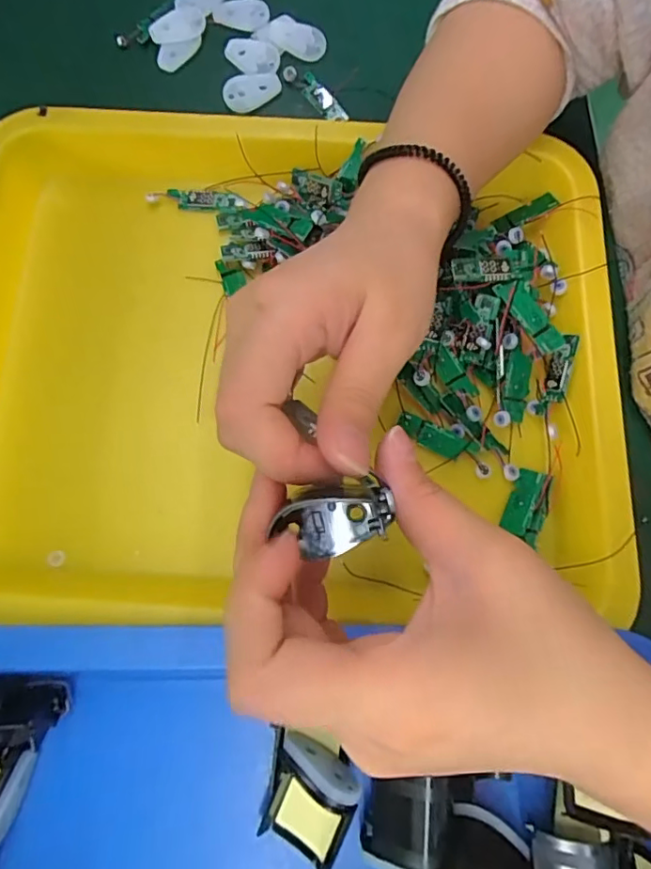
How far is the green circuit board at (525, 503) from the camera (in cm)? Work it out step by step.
Edges: (541, 472), (516, 536)
Real size ≈ 3.3 cm
Apparent size = √((541 − 516)² + (536 − 472)²) = 69 px
Focal length ≈ 540 px
Distance = focal length × real size ÷ apparent size = 540 × 3.3 ÷ 69 = 25.8 cm
